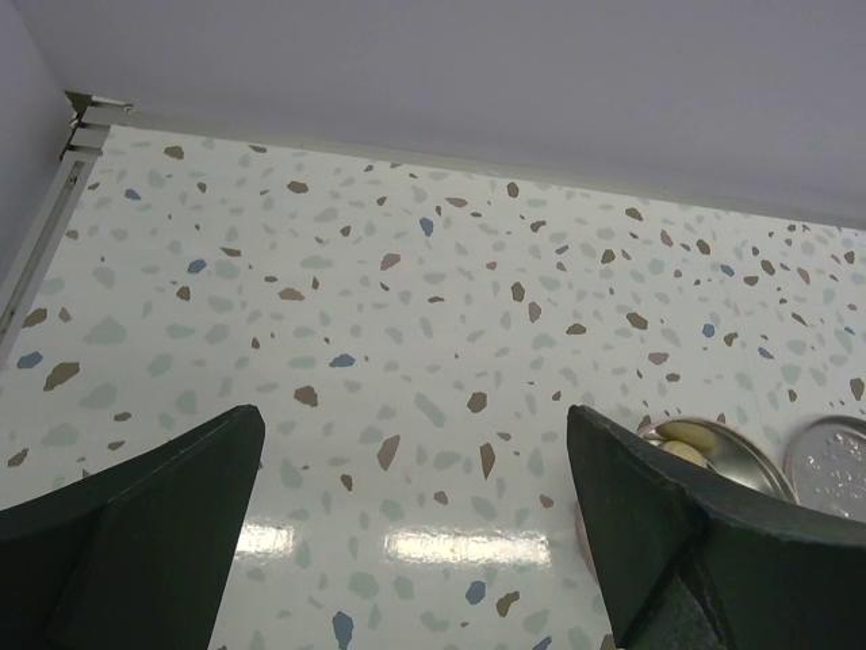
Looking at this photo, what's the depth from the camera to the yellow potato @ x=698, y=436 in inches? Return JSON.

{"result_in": 15.6}

